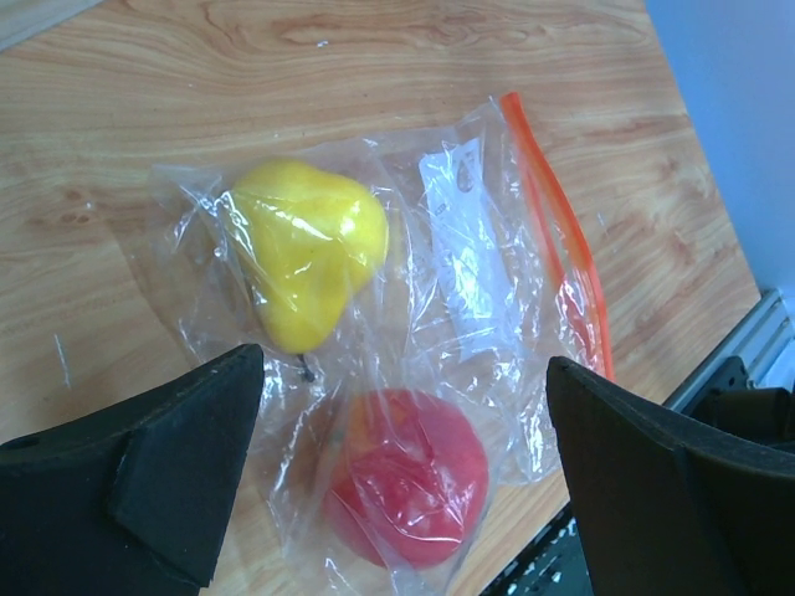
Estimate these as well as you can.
From the camera, how far is the red fruit at [404, 499], in cm? Just the number.
=> 19.2
How far must the fingertips go to be at the orange zip strip at [534, 167], in cm? Just the number.
=> 20.3
